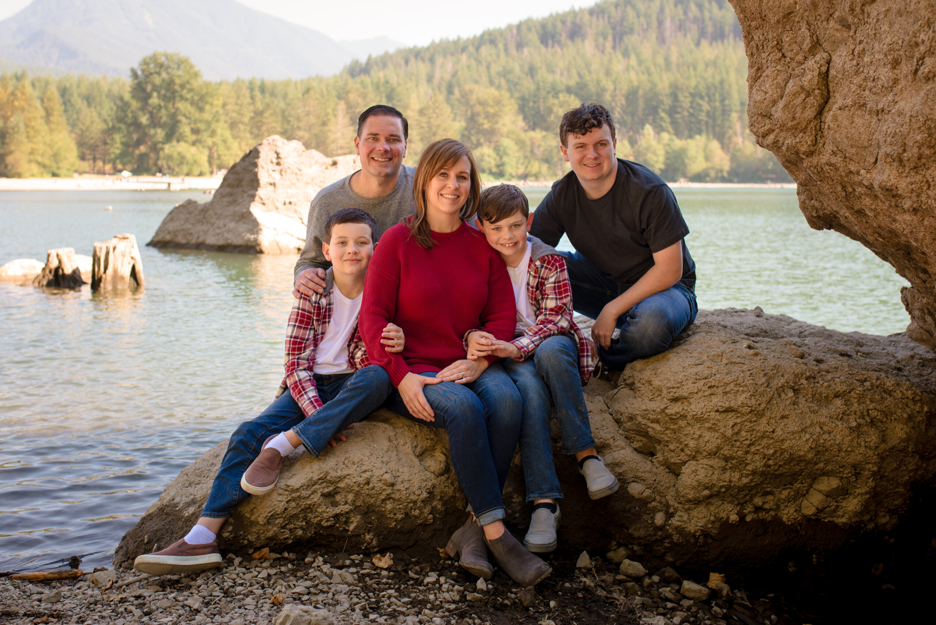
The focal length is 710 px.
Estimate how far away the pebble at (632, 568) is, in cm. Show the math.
Edges: (620, 564), (646, 574)
True size ~ 13.0 cm
Size in pixels = sqrt((646 - 620)**2 + (574 - 564)**2) = 28 px
Depth = focal length * true size / size in pixels = 710 * 13.0 / 28 = 329.6 cm
